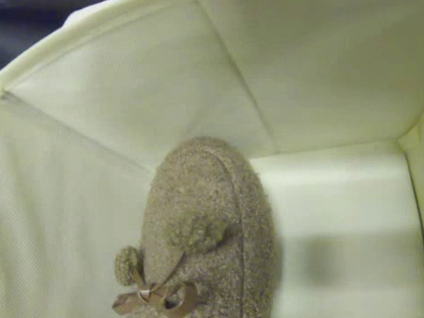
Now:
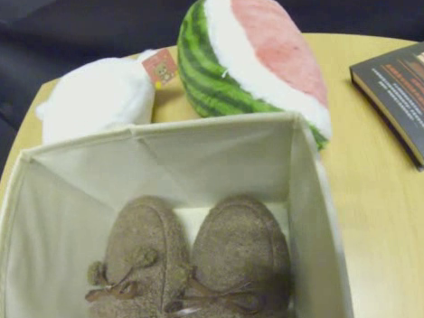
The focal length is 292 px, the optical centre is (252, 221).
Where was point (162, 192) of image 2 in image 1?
[228, 130]
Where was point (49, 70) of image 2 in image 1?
hidden
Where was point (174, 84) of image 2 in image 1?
hidden
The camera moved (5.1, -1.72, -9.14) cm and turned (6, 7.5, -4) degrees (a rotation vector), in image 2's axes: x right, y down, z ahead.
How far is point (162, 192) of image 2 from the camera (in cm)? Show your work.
In image 1: (228, 130)
Lens distortion: too large to triangulate
Depth ≈ 24.8 cm
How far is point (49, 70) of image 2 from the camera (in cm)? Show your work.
In image 1: hidden, so can't triangulate
Depth ≈ 44.9 cm
